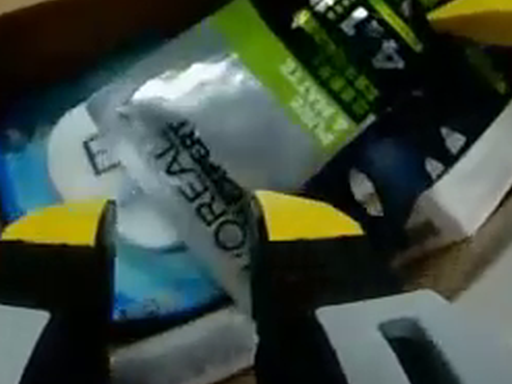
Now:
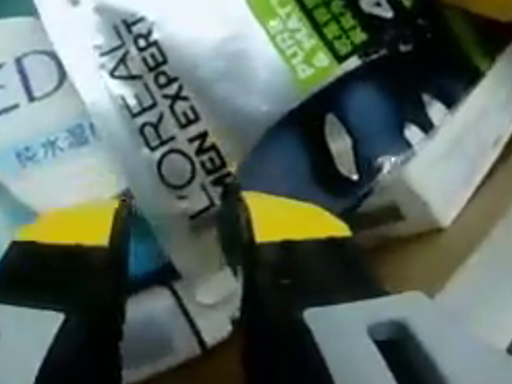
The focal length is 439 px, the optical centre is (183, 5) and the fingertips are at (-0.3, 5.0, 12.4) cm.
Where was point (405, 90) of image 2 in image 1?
[423, 130]
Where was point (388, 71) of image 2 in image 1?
[405, 119]
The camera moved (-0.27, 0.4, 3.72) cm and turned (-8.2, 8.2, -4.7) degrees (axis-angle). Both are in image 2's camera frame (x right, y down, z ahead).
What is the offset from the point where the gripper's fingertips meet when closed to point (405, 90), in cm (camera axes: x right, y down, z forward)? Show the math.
Match in image 1: (423, 130)
Lens distortion: too large to triangulate
Depth ≈ 14.7 cm
Right of the camera ≈ 8.3 cm
Down from the camera ≈ 3.2 cm
Offset = (right, down, depth) - fingertips = (8.3, 3.2, 14.7) - (-0.3, 5.0, 12.4) = (8.6, -1.8, 2.3) cm
Between the fingers? no
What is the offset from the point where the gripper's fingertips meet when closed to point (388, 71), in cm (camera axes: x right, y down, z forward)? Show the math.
Match in image 1: (405, 119)
Lens distortion: too large to triangulate
Depth ≈ 14.9 cm
Right of the camera ≈ 7.6 cm
Down from the camera ≈ 2.5 cm
Offset = (right, down, depth) - fingertips = (7.6, 2.5, 14.9) - (-0.3, 5.0, 12.4) = (7.9, -2.5, 2.5) cm
Between the fingers? no
